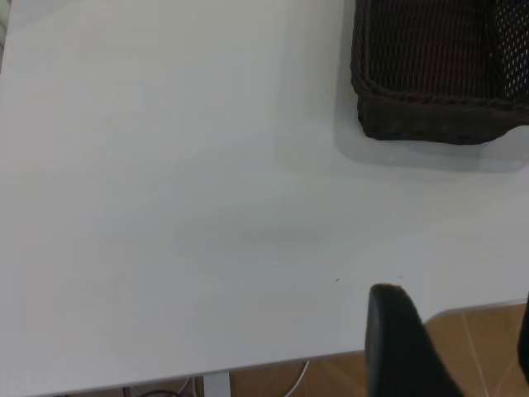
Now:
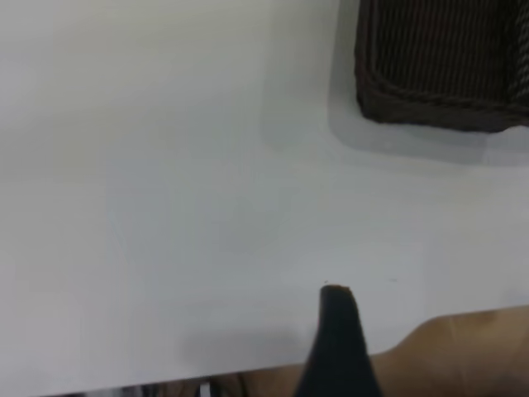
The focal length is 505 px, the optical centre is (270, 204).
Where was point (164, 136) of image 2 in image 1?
[185, 157]
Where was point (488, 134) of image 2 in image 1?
[482, 144]
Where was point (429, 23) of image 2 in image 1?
[419, 57]
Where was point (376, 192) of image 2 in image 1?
[381, 199]
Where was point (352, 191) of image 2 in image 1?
[358, 199]
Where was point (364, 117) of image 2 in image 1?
[366, 136]
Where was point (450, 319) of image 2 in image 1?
[461, 313]
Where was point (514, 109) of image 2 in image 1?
[496, 105]
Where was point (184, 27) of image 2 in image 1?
[205, 71]
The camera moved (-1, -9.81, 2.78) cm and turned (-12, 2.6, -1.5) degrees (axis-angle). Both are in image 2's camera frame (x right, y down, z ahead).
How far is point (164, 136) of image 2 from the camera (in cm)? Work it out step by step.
In image 1: (185, 157)
Lens distortion: small
With the camera's turn undone = (185, 157) rotated by (12, -2.6, 1.5) degrees = (160, 43)
Parallax in y = 43 - 136 = -93 px
Pixels from centre = 43 - 204 = -161 px
Depth = (focal length * move down - pixels from centre * move ahead) / parallax = (505 * (-9.81) - (-161) * 2.78) / (-93) = (-4954.05 - (-447.58)) / (-93) = -4506.47 / (-93) = 48.5 cm
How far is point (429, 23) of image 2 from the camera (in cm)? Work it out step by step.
In image 1: (419, 57)
Lens distortion: small
With the camera's turn undone = (419, 57) rotated by (12, -2.6, 1.5) degrees = (412, -60)
Parallax in y = -60 - 23 = -83 px
Pixels from centre = -60 - 204 = -264 px
Depth = (focal length * move down - pixels from centre * move ahead) / parallax = (505 * (-9.81) - (-264) * 2.78) / (-83) = (-4954.05 - (-733.92)) / (-83) = -4220.13 / (-83) = 50.8 cm
